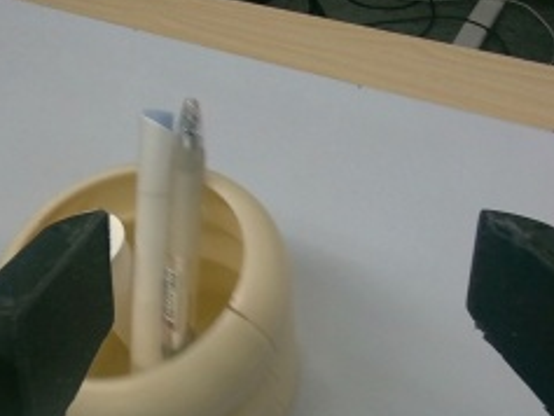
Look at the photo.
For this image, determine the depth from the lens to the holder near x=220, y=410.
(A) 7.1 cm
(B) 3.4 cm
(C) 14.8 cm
(C) 14.8 cm
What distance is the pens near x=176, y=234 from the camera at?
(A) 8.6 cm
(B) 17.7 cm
(B) 17.7 cm
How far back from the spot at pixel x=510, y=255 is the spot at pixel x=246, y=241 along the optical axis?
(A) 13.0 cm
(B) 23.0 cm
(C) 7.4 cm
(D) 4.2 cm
(C) 7.4 cm
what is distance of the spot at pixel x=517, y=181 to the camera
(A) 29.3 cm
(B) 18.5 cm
(A) 29.3 cm
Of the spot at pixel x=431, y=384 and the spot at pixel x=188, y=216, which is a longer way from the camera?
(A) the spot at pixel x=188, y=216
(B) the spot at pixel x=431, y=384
(B) the spot at pixel x=431, y=384
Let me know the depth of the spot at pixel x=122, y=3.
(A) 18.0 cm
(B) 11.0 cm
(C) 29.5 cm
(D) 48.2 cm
(D) 48.2 cm
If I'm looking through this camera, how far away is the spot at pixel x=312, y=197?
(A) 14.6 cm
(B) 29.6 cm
(B) 29.6 cm
